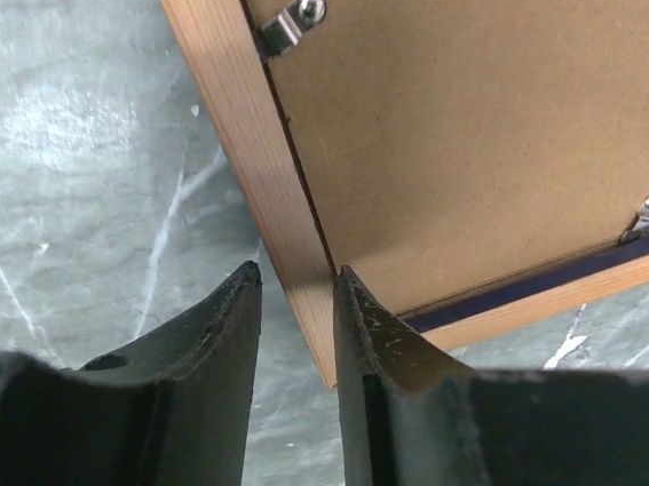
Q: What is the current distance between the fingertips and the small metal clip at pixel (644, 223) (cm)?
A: Approximately 12.5 cm
